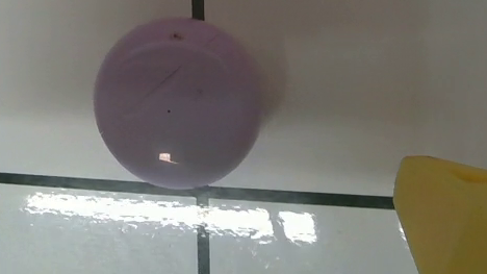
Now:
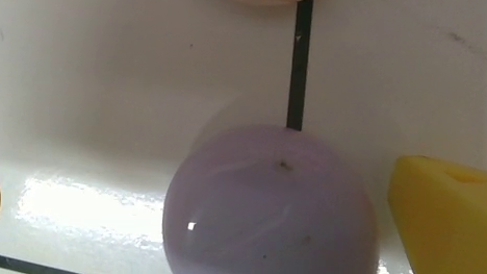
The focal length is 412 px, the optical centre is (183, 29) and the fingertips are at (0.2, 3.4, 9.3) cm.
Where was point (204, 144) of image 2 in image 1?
[121, 38]
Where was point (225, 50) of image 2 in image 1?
out of view
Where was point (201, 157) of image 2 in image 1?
[117, 48]
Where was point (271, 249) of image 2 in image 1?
[173, 104]
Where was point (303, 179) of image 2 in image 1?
[191, 44]
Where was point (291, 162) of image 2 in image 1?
[182, 33]
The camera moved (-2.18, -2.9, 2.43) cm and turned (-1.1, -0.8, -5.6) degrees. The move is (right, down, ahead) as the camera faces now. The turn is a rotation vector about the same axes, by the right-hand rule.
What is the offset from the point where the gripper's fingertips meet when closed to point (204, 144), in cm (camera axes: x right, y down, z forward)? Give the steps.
In image 1: (121, 38)
Lens distortion: small
Without the rotation = (121, 38) rotated by (1.1, 0.8, 5.6) degrees = (127, 24)
Disparity in y = 24 - 144 = -120 px
Pixels from centre = 24 - 29 = -5 px
Depth = (focal length · move down - pixels from centre · move ahead) / disparity = (412 · (-2.9) - (-5) · 2.43) / (-120) = (-1194.8 - (-12.15)) / (-120) = -1182.65 / (-120) = 9.9 cm
Right of the camera = (x - centre x) · depth / focal length = (204 - 183) · 9.9 / 412 = 0.5 cm
Down from the camera = (y - centre y) · depth / focal length = (144 - 29) · 9.9 / 412 = 2.8 cm
Offset = (right, down, depth) - fingertips = (0.5, 2.8, 9.9) - (0.2, 3.4, 9.3) = (0.3, -0.6, 0.6) cm
Would the fingertips close on that exact spot? maybe
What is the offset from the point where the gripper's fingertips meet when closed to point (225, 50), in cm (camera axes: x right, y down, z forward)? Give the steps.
In image 1: out of view, so can't triangulate
Estimated depth ≈ 10.8 cm
Right of the camera = (x - centre x) · depth / focal length = (225 - 183) · 10.8 / 412 = 1.1 cm
Down from the camera = (y - centre y) · depth / focal length = (50 - 29) · 10.8 / 412 = 0.6 cm
Offset = (right, down, depth) - fingertips = (1.1, 0.6, 10.8) - (0.2, 3.4, 9.3) = (0.9, -2.8, 1.5) cm
Would the fingertips close on that exact spot? no
